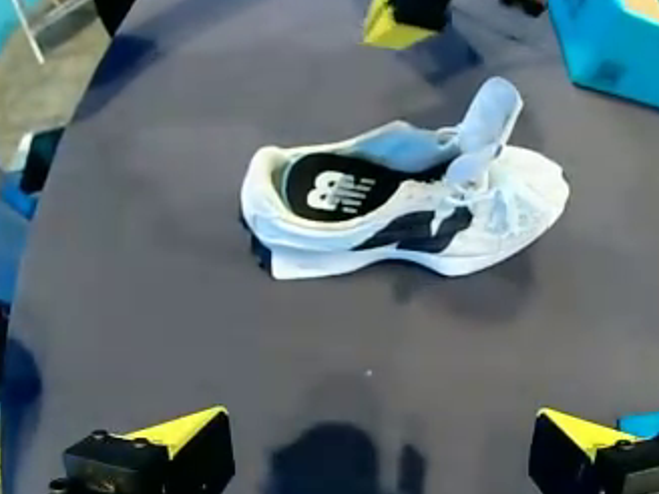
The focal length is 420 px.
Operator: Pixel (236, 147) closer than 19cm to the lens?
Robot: no
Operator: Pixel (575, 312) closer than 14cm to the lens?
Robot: no
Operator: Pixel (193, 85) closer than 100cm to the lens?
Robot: yes
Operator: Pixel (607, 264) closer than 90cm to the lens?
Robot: yes
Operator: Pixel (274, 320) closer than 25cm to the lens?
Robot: no
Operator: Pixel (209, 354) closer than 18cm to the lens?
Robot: no
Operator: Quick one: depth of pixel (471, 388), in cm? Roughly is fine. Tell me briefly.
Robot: Maybe 34cm.
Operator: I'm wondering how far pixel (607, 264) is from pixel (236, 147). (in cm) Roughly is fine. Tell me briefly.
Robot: Close to 41cm.
